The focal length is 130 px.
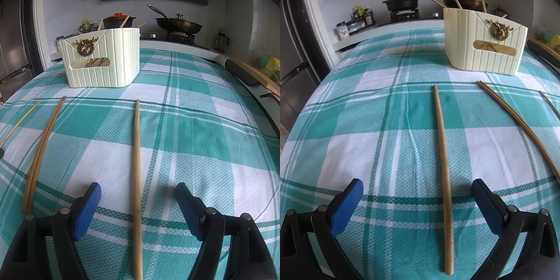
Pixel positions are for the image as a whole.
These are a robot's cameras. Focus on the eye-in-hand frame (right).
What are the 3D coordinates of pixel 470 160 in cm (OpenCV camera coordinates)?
(5.1, 2.1, 12.6)

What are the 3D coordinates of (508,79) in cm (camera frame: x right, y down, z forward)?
(18.0, -12.3, 20.7)

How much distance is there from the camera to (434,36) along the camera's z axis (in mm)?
401

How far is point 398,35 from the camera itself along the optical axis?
0.459 metres

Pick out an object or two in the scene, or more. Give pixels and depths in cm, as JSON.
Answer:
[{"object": "single chopstick", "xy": [442, 146], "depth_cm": 13.4}, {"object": "plaid-cloth worktop", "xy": [366, 138], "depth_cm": 15.3}, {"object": "cream holder", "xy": [482, 47], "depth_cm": 17.8}]

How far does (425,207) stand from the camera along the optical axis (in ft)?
0.345

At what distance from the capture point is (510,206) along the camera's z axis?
6.3cm

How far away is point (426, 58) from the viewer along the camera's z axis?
0.268m

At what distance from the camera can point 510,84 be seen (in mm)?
198

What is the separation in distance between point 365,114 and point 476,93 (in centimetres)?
16.8

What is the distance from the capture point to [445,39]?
0.249 meters

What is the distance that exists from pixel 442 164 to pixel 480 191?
0.148 feet

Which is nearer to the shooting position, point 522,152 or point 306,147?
point 522,152

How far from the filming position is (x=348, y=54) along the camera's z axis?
1.334 ft

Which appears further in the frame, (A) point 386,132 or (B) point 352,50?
(B) point 352,50

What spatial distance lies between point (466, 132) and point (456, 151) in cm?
2.7

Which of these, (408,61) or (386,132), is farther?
(408,61)

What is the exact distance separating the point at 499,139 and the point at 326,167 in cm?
21.3
